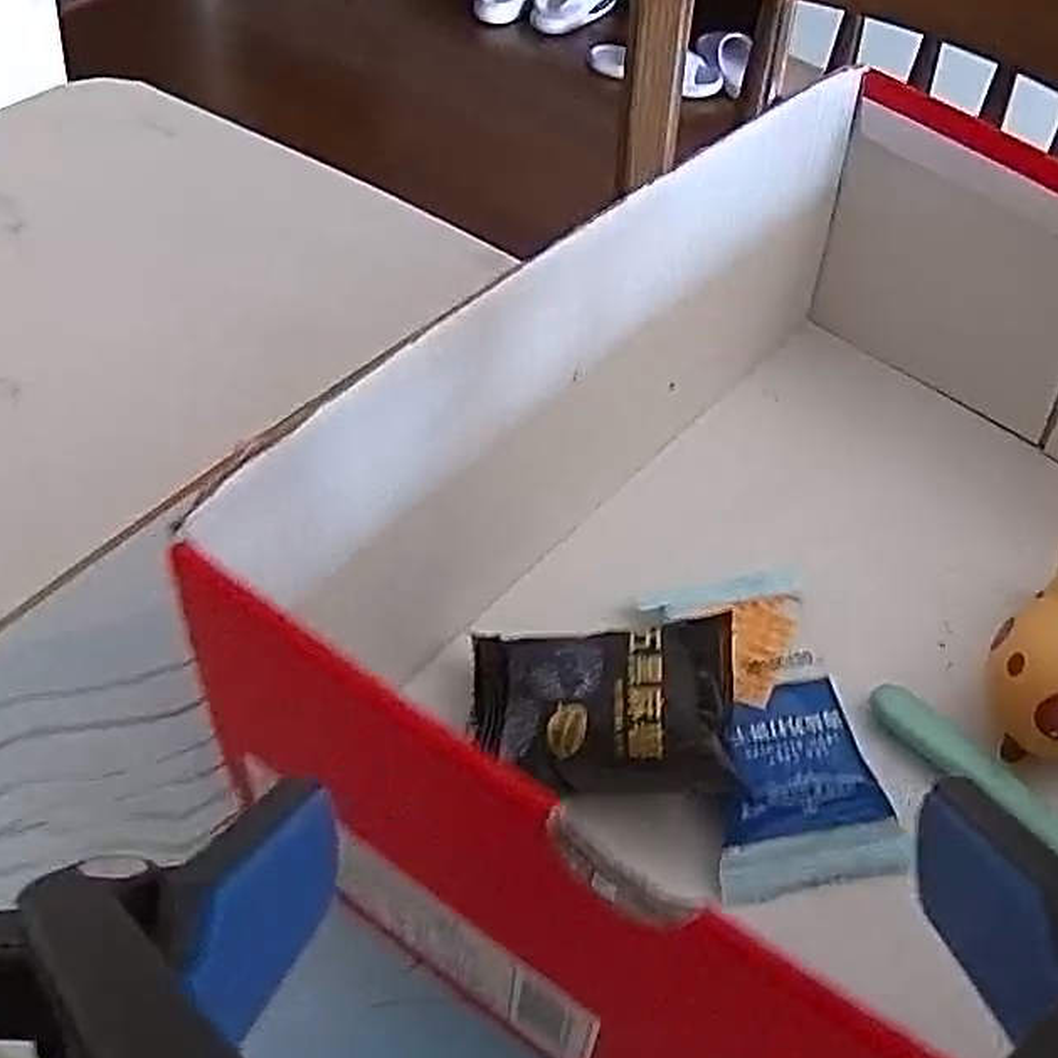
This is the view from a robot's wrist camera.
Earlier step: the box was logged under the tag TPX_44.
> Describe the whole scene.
A gripper with two jaws is held over an open cardboard box that has a few small items inside, including two snack packets, a green stick-like object and a spotted yellow-orange object. The box is on a pale surface, and some light-coloured shoes and dark wooden furniture can be seen in the background.
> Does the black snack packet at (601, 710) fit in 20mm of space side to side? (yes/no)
No.
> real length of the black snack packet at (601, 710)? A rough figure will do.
About 65mm.
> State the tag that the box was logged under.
TPX_44
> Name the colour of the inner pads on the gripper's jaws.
Blue
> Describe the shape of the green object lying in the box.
It is long and thin with a rounded end.
